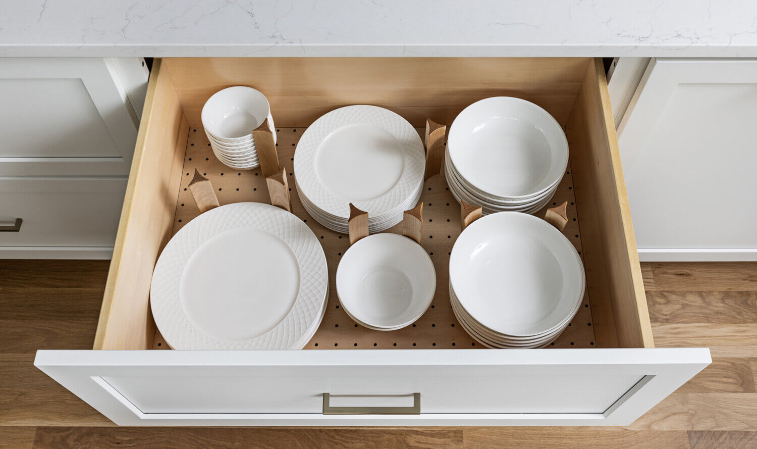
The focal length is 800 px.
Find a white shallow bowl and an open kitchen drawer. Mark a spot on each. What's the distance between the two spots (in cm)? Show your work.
White shallow bowl: pixel (516, 274), depth ≈ 126.8 cm
Open kitchen drawer: pixel (348, 349), depth ≈ 122.5 cm
Gap in the image plane ≈ 28.6 cm
Depth gap = 126.8 − 122.5 = 4.3 cm
Straight-line distance = √(gap in the image plane² + depth gap²) = √(28.6² + 4.3²) = 28.9 cm
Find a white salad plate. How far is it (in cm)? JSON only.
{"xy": [240, 282], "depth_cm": 128.3}
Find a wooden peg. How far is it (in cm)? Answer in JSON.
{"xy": [434, 148], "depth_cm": 133.1}
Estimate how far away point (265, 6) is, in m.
1.25
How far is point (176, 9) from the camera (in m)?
1.24
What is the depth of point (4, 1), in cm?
124.4
